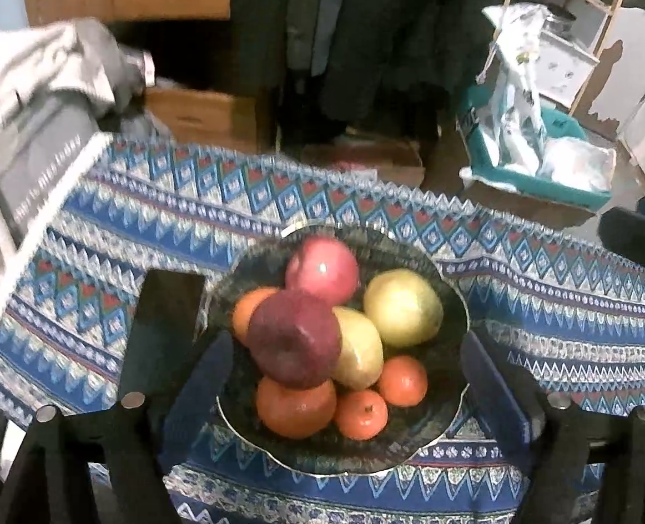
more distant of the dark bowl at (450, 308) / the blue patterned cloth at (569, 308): the blue patterned cloth
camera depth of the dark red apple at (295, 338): 219 millimeters
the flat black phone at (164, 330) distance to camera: 310 millimeters
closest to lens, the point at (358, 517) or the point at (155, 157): the point at (358, 517)
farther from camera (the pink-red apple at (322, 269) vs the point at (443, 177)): the point at (443, 177)
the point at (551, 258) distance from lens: 390 millimeters
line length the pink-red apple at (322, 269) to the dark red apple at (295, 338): 93 millimeters
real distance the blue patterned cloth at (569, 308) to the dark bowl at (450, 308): 221 millimeters
